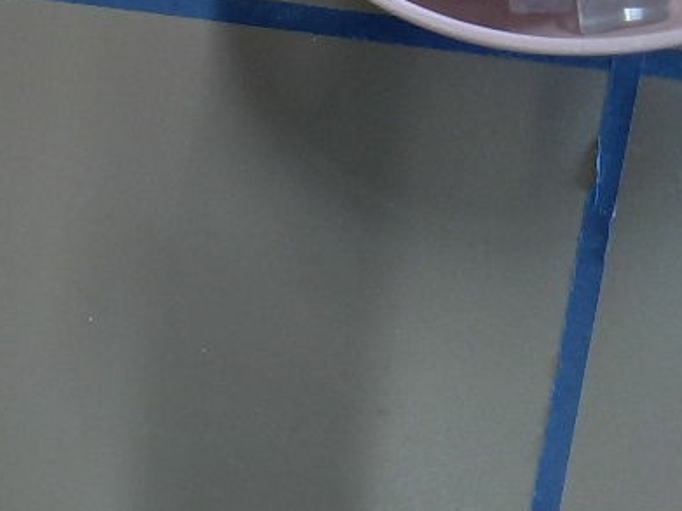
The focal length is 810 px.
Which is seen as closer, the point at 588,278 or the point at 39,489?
the point at 588,278

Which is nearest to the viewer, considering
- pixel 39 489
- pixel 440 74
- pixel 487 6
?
pixel 487 6

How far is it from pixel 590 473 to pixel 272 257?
0.455 ft

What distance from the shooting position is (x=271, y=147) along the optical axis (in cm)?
30.0

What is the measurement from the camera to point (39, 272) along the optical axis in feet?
1.018

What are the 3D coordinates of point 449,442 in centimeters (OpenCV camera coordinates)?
(3.9, 6.9, 30.5)

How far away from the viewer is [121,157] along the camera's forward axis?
304 millimetres

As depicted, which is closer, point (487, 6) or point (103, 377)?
point (487, 6)

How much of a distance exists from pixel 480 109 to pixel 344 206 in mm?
60

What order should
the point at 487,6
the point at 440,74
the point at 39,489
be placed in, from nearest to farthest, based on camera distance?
the point at 487,6 → the point at 440,74 → the point at 39,489

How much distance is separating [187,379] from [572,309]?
14.5 centimetres

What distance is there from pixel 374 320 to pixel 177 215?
3.33 inches

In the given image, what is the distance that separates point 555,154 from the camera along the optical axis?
0.293m

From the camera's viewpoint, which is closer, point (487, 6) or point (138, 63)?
point (487, 6)

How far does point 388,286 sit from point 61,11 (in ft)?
0.537

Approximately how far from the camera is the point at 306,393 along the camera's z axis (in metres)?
0.307

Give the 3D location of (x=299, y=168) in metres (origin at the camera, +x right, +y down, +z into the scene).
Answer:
(-0.016, -0.033, 0.300)

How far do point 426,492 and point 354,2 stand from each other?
18.3 cm

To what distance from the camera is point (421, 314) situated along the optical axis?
0.988 ft

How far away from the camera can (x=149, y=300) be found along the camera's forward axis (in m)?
0.308

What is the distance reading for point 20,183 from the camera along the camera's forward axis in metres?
0.308

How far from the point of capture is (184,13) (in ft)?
0.976

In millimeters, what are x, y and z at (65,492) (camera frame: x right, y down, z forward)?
(-110, 95, 317)
